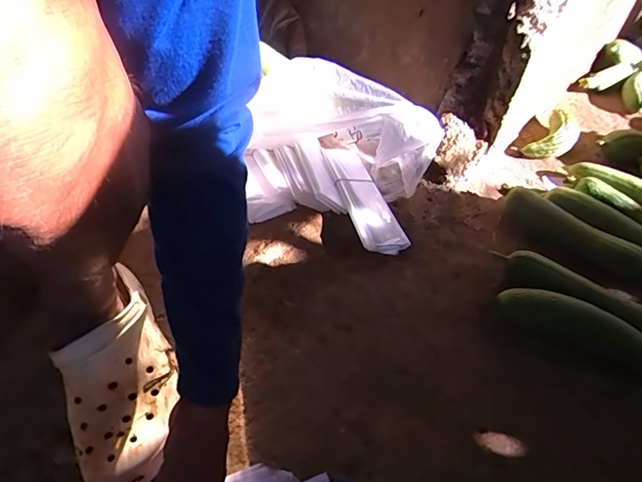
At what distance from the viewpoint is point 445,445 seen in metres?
0.463

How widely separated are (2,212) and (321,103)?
64.2 cm

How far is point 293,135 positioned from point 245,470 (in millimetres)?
461

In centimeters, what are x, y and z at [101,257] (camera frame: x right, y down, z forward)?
(-16.3, 1.2, 31.7)

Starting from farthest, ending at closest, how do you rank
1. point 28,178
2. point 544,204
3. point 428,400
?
point 544,204
point 428,400
point 28,178

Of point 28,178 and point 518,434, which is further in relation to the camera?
point 518,434

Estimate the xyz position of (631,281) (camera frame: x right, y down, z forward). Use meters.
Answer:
(0.455, 0.059, 0.627)

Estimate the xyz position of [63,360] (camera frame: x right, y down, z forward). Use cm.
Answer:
(-24.8, 11.5, 41.3)

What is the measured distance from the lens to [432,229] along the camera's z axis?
2.251 feet

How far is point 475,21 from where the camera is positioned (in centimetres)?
66.3

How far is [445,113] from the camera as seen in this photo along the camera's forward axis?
2.356 feet

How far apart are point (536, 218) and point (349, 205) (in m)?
0.301

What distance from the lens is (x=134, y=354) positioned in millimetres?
448

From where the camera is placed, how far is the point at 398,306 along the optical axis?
0.580 meters

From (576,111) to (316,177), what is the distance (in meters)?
0.682

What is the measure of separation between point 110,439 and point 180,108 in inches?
12.52

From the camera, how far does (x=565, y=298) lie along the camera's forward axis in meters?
0.549

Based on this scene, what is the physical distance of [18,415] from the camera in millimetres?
452

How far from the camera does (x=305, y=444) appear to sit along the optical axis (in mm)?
455

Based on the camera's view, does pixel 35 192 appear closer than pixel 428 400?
Yes

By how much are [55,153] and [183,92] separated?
158mm

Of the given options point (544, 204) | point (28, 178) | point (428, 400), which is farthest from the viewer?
point (544, 204)

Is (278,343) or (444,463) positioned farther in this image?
(278,343)
